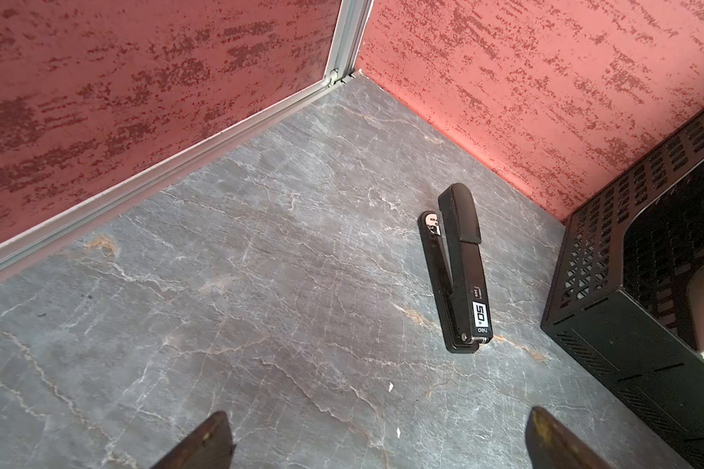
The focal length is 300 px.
Right or left: which way to slide the gripper toward the black stapler?
right
How much farther forward along the gripper's axis is the black stapler than the fingertips? I need it in millimeters.
168 mm
